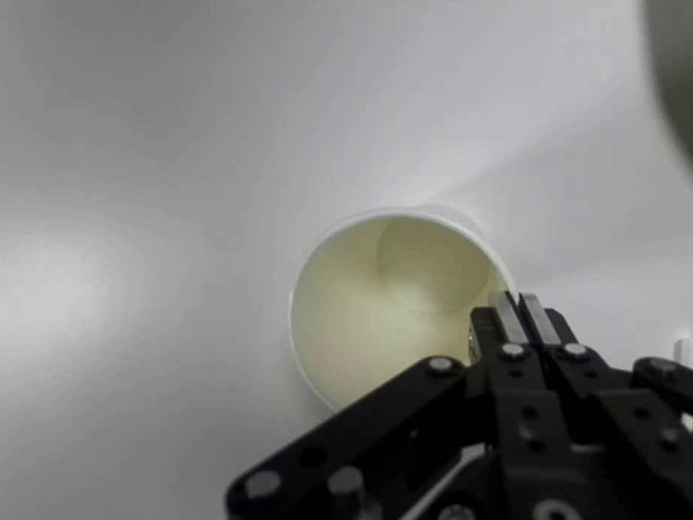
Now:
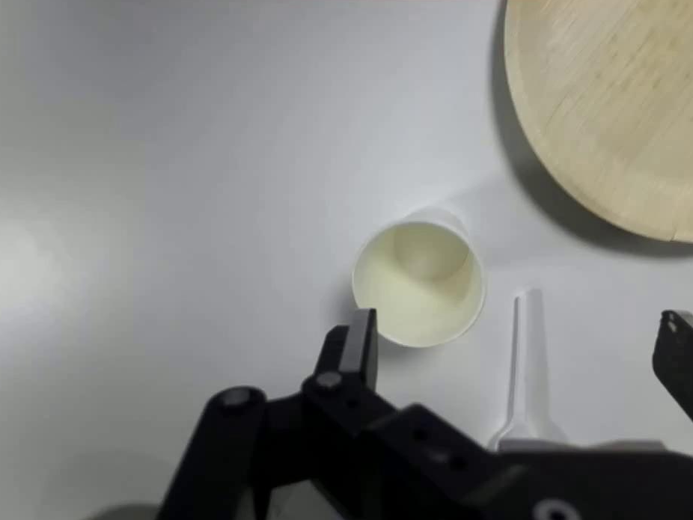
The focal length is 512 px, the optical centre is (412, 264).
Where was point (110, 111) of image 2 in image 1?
[54, 92]
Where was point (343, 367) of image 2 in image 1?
on the gripper
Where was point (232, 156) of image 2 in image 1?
[229, 149]
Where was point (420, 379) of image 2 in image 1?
hidden
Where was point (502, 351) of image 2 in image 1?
hidden
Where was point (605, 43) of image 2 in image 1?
out of view
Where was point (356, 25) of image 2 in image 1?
out of view
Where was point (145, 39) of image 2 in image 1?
out of view
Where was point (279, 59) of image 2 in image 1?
out of view
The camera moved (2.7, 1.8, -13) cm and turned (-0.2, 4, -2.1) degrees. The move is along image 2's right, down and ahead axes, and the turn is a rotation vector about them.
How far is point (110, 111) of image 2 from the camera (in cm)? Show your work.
Same point in image 1: (54, 92)
Lens distortion: small
With the camera's turn undone = (54, 92) rotated by (0.2, -4, 2.1) degrees = (5, 66)
Parallax in x = 5 - 110 = -105 px
Pixels from centre = 5 - 412 = -407 px
Depth = (focal length * move right - pixels from centre * move ahead) / parallax = (512 * 2.7 - (-407) * (-13)) / (-105) = (1382.4 - 5291) / (-105) = -3908.6 / (-105) = 37.2 cm
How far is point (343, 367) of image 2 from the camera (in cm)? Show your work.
Same point in image 1: it moves with the camera, so can't triangulate
Depth ~ 12.1 cm
